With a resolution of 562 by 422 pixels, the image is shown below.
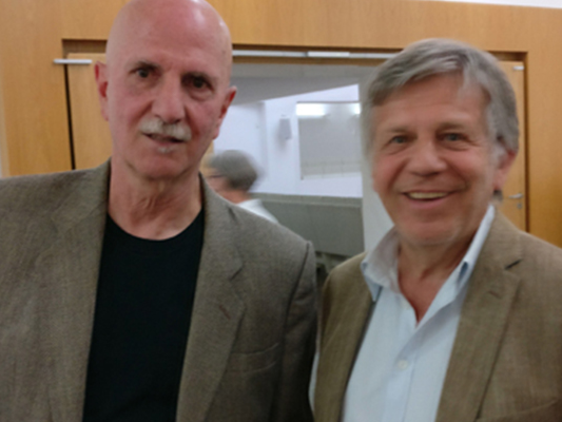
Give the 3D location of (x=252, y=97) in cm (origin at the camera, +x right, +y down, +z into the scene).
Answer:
(-52, -211, 1293)

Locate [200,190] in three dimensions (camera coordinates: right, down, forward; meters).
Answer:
(-0.18, -0.04, 1.53)

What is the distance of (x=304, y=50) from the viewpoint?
564 centimetres

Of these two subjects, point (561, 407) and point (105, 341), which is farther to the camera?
point (105, 341)

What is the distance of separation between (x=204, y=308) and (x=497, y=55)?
19.2 feet

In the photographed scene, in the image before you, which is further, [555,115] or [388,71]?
[555,115]

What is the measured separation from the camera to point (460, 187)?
1.24m

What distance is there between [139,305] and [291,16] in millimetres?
4506

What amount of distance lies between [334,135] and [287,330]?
44.8 feet

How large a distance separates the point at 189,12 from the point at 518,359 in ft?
2.92

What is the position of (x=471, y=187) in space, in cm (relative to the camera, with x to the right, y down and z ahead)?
(35, -4, 124)

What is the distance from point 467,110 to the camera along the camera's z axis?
1.23m

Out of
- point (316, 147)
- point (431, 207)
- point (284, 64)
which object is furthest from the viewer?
point (316, 147)

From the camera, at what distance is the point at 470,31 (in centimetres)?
622

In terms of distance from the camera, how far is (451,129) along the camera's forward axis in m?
1.23

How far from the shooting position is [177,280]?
4.55 ft

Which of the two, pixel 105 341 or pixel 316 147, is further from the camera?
pixel 316 147

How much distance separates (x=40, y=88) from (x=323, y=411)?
154 inches

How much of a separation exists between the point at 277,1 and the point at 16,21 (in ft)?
6.33

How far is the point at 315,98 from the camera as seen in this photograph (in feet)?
47.3

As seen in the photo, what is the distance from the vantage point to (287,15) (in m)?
5.48

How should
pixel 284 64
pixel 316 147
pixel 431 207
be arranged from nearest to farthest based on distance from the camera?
pixel 431 207
pixel 284 64
pixel 316 147

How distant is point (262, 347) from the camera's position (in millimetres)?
1383
